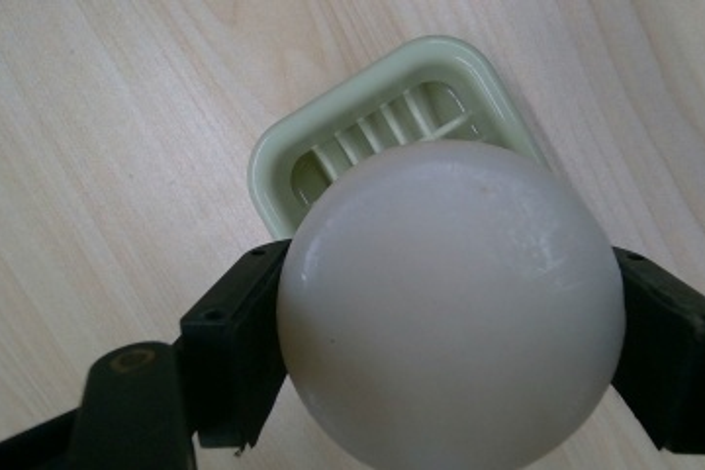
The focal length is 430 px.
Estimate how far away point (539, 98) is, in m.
0.155
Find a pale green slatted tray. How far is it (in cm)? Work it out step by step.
Position in the image: (277, 155)
Opposite edges: (247, 169), (506, 93)
Apparent size = √((506 − 247)² + (169 − 93)²) = 270 px
Real size ≈ 8.1 cm
Depth = focal length × real size / apparent size = 430 × 8.1 / 270 = 12.9 cm
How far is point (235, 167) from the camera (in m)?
0.162
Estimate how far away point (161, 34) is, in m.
0.158
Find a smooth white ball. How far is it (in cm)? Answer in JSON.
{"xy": [451, 302], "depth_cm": 7.0}
